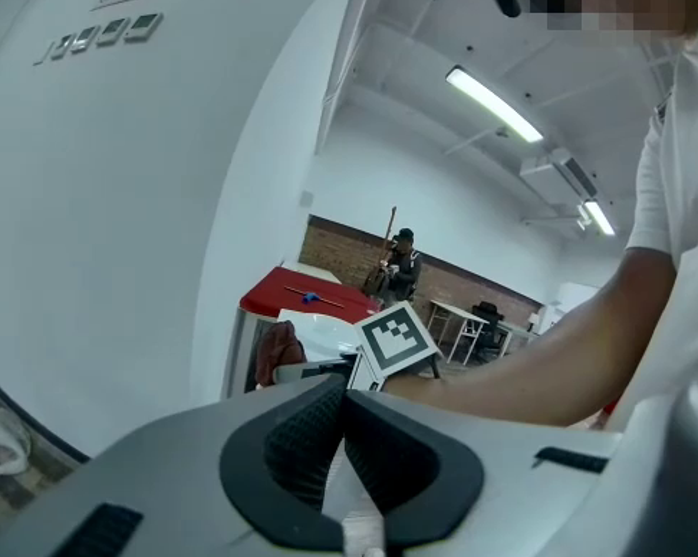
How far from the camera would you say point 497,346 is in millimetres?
3308

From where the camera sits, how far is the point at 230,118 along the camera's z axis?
12.78 inches

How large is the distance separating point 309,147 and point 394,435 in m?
1.950

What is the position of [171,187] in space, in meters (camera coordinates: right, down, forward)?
(-0.333, -0.175, 0.321)

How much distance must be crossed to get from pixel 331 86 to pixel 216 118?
134.7cm

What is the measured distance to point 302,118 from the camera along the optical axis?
0.859 meters

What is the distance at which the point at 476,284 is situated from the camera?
3.426 m

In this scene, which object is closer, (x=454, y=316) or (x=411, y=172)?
(x=411, y=172)

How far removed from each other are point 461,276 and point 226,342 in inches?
138.50

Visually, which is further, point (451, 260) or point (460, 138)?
point (451, 260)

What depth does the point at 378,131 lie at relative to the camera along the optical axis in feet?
8.881

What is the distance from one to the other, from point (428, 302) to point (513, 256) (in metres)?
1.971

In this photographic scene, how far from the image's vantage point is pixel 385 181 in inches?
112.11

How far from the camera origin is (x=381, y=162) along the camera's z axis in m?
2.790

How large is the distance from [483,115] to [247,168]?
9.983ft

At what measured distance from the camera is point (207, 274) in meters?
0.389

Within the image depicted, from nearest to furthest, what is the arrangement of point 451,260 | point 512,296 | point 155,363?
point 155,363
point 451,260
point 512,296

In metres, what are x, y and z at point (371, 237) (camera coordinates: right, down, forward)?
(0.317, -0.584, 3.042)

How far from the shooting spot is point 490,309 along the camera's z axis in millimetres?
3356

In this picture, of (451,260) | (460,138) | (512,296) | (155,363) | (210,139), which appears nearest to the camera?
(210,139)

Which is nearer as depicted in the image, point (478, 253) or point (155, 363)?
point (155, 363)

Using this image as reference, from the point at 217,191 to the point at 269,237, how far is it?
73.8cm

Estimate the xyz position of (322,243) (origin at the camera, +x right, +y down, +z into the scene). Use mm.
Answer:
(-364, -487, 2941)
